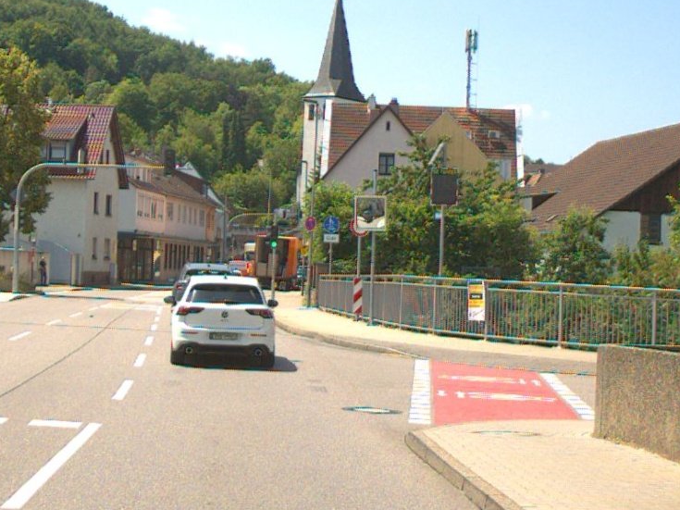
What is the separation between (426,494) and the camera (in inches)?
428

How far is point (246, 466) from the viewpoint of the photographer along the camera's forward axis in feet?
40.0

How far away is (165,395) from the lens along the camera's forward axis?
62.8 ft

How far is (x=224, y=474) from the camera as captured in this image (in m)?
11.5

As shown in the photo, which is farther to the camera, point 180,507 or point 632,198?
point 632,198

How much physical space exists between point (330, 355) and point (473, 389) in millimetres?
6052

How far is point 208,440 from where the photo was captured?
1406 cm

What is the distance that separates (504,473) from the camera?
11.4 m

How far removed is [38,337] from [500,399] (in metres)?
13.2

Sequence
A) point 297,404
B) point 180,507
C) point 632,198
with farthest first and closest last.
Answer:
point 632,198 → point 297,404 → point 180,507

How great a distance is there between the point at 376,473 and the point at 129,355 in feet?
47.9

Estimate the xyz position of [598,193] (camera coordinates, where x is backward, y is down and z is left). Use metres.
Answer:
(-75.37, -2.91, -12.99)

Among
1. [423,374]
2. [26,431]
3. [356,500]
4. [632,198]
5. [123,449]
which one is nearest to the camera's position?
[356,500]

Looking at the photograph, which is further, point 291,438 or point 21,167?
point 21,167

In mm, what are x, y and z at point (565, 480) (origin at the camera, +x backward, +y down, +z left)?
(-10885, 1567, -1645)

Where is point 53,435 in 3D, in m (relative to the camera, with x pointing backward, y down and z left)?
(-13.74, 1.58, 2.65)

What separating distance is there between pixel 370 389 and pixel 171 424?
22.2ft

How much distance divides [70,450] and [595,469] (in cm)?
439

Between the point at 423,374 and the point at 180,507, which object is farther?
the point at 423,374

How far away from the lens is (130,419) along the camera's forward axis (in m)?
15.7

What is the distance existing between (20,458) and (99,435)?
2.07m

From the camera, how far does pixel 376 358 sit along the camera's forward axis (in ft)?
92.2

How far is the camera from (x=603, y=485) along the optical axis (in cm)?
1068
